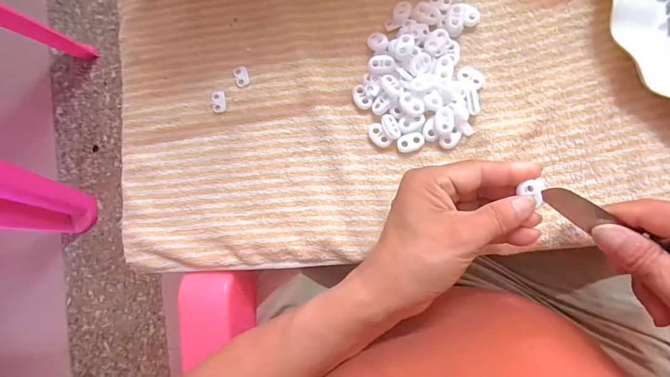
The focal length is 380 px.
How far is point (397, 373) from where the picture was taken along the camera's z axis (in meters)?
0.247

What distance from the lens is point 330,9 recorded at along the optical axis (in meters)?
0.348

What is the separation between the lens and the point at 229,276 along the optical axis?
0.343m

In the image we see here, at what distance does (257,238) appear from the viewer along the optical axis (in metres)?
0.330

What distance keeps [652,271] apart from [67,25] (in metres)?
1.297

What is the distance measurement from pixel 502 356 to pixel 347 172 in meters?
0.176

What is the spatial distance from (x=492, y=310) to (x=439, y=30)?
0.225m

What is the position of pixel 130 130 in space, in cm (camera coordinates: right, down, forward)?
(-19.4, -5.5, 36.0)

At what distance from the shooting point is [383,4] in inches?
13.40

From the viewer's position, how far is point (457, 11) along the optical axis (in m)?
0.311

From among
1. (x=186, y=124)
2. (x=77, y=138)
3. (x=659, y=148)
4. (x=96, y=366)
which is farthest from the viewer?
(x=77, y=138)

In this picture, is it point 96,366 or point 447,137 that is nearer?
point 447,137

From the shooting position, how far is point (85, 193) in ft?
3.007

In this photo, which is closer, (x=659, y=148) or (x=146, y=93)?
(x=659, y=148)

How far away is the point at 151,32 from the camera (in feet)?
1.218

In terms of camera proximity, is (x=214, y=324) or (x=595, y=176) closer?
(x=595, y=176)

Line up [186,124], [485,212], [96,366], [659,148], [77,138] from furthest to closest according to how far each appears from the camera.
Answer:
[77,138] → [96,366] → [186,124] → [659,148] → [485,212]

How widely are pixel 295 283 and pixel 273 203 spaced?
0.075 meters

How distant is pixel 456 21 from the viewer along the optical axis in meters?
0.311

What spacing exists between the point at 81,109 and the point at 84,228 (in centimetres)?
31.6

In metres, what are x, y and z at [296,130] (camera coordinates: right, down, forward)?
(-0.034, -0.052, 0.339)

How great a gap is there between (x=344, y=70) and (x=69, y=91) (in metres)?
0.969

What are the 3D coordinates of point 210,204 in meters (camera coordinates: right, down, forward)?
(-0.114, 0.014, 0.345)
